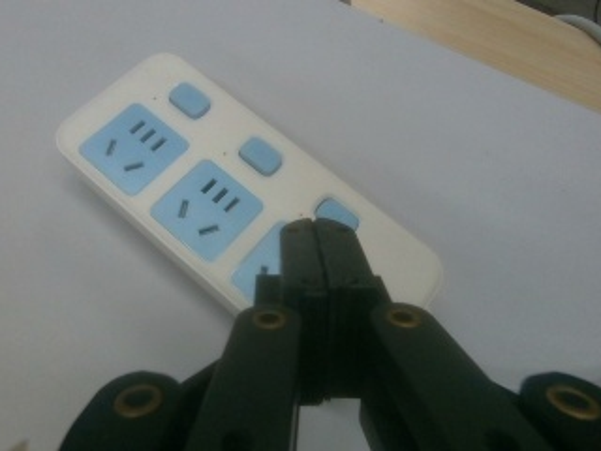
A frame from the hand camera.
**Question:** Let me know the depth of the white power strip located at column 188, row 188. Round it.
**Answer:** around 16 cm

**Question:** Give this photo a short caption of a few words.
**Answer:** Gripper above a power strip

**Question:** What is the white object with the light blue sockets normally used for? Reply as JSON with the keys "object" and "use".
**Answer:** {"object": "power strip", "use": "supplying electricity to several plugged-in devices"}

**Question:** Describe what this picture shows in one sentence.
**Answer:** A black robotic gripper is held over a white power strip with light blue sockets and switches, which lies on a pale grey surface.

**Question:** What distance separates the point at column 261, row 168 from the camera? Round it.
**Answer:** around 17 cm

